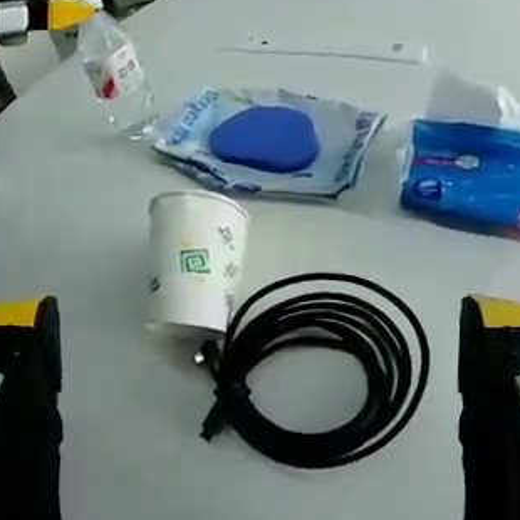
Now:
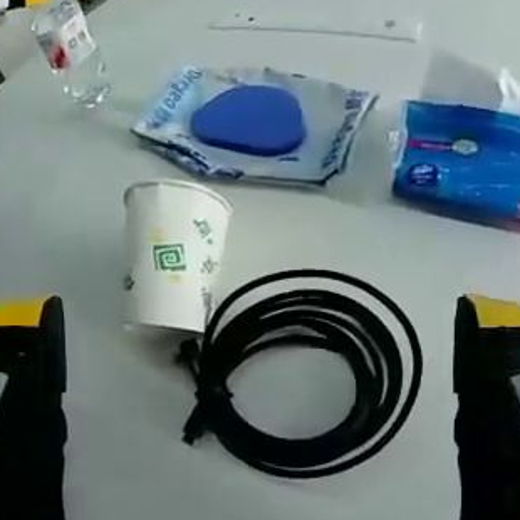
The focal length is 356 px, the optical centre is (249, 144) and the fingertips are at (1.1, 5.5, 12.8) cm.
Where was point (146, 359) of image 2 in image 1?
[168, 358]
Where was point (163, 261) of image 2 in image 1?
[189, 265]
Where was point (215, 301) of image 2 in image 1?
[236, 303]
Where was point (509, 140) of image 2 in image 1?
[508, 153]
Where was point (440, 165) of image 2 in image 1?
[444, 179]
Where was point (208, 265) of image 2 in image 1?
[230, 270]
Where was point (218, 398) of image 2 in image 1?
[237, 394]
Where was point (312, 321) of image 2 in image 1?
[328, 322]
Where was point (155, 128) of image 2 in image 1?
[174, 145]
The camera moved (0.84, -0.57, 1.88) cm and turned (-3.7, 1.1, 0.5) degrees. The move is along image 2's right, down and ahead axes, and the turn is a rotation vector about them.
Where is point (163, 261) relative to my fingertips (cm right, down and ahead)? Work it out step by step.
In image 1: (189, 265)
Lens distortion: too large to triangulate
Depth ≈ 18.1 cm
Right of the camera ≈ -4.6 cm
Down from the camera ≈ 6.4 cm
Offset = (right, down, depth) - fingertips = (-4.6, 6.4, 18.1) - (1.1, 5.5, 12.8) = (-5.7, 0.9, 5.3) cm
Between the fingers? no
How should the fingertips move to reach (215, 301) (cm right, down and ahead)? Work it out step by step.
In image 1: (236, 303)
Lens distortion: too large to triangulate
Depth ≈ 22.0 cm
Right of the camera ≈ -2.2 cm
Down from the camera ≈ 10.5 cm
Offset = (right, down, depth) - fingertips = (-2.2, 10.5, 22.0) - (1.1, 5.5, 12.8) = (-3.3, 5.0, 9.2) cm
Between the fingers? no
